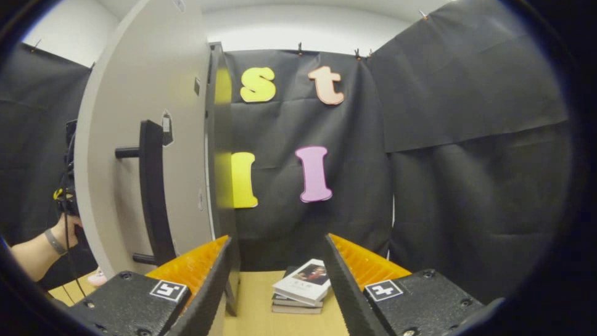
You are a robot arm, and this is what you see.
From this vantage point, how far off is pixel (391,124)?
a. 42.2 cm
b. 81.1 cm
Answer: b
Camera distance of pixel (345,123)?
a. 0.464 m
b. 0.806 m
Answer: b
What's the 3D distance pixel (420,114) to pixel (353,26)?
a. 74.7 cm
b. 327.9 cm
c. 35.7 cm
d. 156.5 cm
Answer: a
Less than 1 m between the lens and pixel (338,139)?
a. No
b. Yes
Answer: b
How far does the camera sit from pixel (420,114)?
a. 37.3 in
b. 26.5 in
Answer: b
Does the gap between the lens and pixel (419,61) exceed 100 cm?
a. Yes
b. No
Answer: b
